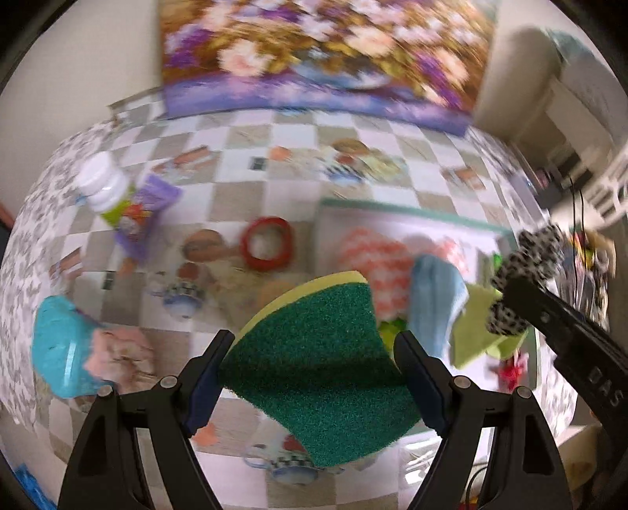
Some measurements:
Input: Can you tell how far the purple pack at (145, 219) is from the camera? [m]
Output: 0.207 m
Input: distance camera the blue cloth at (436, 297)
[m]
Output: 0.179 m
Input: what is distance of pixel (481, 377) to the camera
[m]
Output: 0.209 m
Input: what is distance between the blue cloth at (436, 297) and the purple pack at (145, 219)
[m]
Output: 0.291 m
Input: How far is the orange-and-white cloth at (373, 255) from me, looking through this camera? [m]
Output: 0.202 m
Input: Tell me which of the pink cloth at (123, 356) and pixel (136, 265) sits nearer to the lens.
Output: The pink cloth at (123, 356)
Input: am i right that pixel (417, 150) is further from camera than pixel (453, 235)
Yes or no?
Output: Yes
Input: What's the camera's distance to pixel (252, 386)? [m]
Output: 0.089 m
